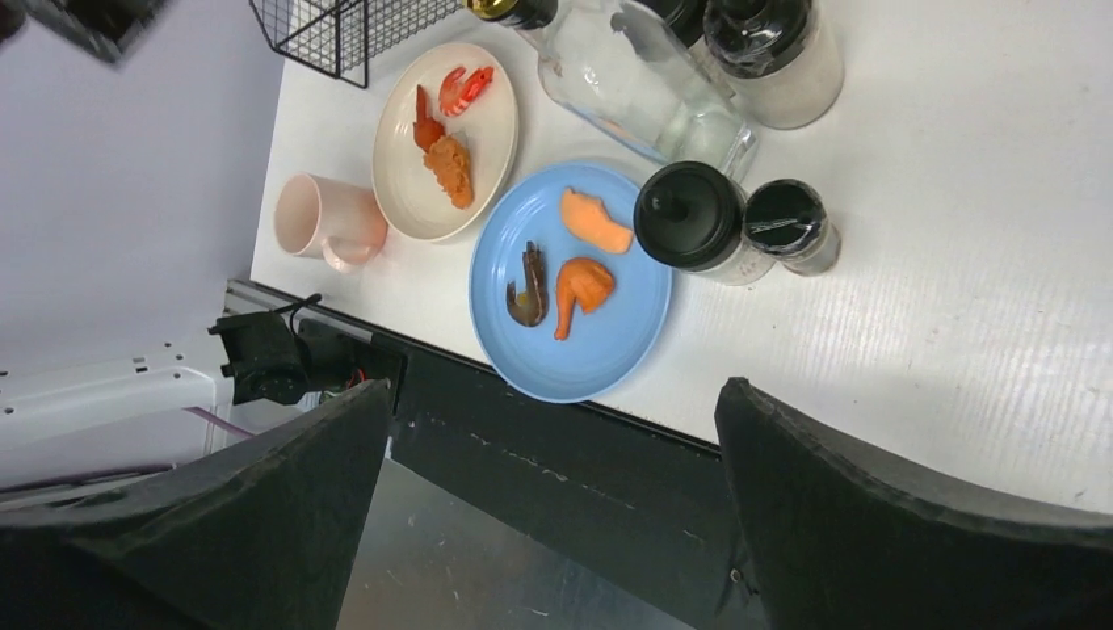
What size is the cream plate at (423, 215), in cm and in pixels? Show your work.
True size ≈ 19.7 cm
Edges: (414, 236), (477, 46)
Apparent size = √((477 - 414)² + (236 - 46)²) = 200 px
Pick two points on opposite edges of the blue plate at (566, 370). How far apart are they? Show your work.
True size ≈ 19.7 cm
Edges: (524, 180), (609, 388)
Apparent size = √((609 - 524)² + (388 - 180)²) = 225 px
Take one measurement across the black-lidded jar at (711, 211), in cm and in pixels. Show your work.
True size ≈ 5.6 cm
Edges: (691, 272), (723, 176)
Apparent size = √((723 - 691)² + (272 - 176)²) = 101 px
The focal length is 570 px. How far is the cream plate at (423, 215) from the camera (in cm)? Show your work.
Distance from the camera = focal length · true size / apparent size = 570 · 19.7 / 200 = 56.1 cm
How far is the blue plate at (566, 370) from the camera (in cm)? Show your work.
Distance from the camera = focal length · true size / apparent size = 570 · 19.7 / 225 = 49.9 cm
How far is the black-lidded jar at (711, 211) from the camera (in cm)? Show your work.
Distance from the camera = focal length · true size / apparent size = 570 · 5.6 / 101 = 31.6 cm
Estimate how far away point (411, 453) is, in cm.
60.5
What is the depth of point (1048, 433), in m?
0.315
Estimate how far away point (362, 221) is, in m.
0.608
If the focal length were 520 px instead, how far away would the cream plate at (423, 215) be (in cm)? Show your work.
Distance from the camera = focal length · true size / apparent size = 520 · 19.7 / 200 = 51.2 cm
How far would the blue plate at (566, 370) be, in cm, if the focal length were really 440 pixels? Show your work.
Distance from the camera = focal length · true size / apparent size = 440 · 19.7 / 225 = 38.5 cm
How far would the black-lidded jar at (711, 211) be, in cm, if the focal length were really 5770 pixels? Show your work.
Distance from the camera = focal length · true size / apparent size = 5770 · 5.6 / 101 = 319.9 cm
